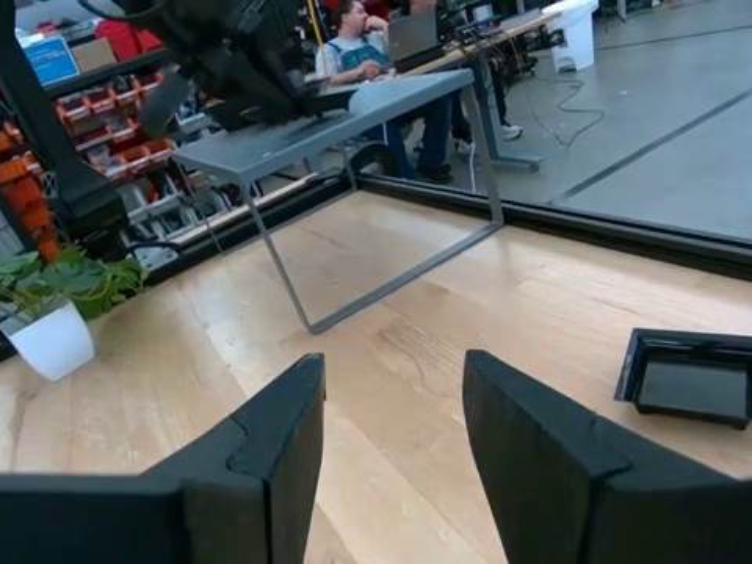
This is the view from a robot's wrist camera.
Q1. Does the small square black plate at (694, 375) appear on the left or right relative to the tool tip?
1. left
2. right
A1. 2. right

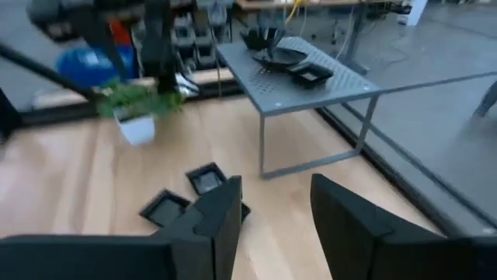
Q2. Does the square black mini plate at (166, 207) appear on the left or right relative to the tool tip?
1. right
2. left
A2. 2. left

